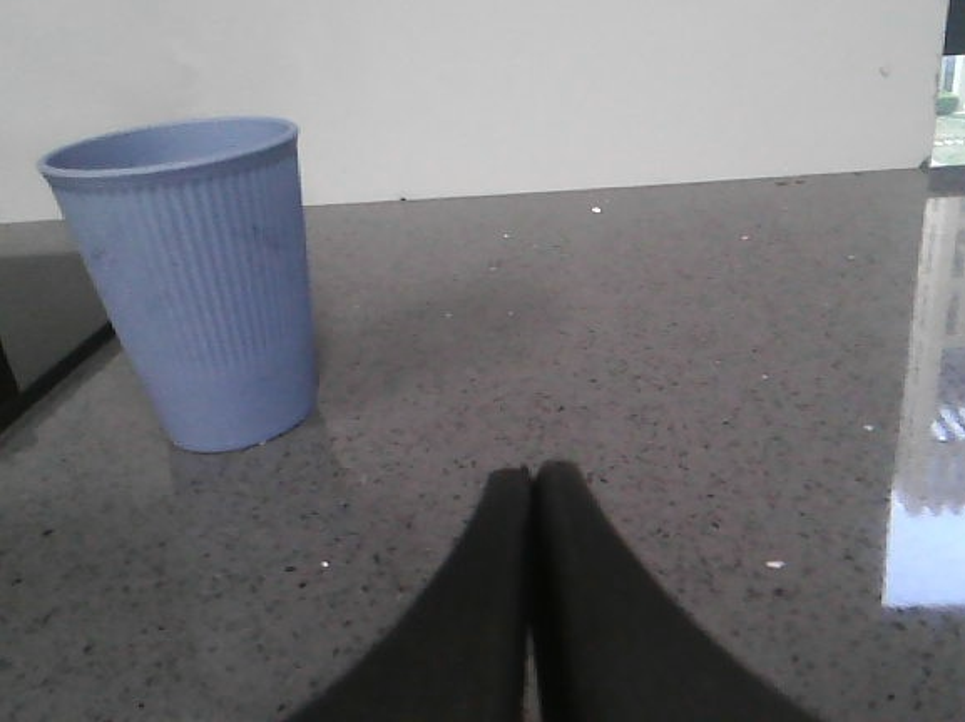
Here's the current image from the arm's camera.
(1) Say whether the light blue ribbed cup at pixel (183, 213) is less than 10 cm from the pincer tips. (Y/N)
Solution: N
